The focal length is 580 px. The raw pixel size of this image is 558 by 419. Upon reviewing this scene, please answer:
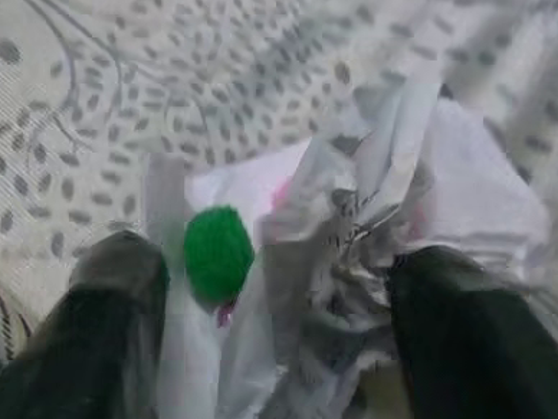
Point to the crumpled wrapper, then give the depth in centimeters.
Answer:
[347,261], 10.8 centimeters

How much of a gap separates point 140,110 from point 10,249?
0.049 metres

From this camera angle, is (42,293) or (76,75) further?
(76,75)

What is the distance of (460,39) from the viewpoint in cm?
19.6

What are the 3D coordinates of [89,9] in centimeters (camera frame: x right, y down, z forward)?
(-5.3, -5.5, 16.1)

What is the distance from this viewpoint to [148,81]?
0.152m

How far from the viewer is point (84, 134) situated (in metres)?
0.138

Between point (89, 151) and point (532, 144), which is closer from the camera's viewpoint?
point (89, 151)

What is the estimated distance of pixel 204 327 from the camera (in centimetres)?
11.6

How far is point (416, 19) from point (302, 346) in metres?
0.131

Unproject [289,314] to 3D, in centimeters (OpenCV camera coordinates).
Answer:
(0.2, 1.9, 10.2)

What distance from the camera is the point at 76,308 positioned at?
72 mm

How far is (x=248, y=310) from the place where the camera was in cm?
10.0

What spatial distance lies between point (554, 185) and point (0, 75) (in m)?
0.151

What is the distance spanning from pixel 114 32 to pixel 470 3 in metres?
0.123

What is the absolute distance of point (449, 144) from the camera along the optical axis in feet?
0.411

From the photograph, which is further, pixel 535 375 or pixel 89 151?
pixel 89 151

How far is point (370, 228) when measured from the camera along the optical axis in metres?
0.109
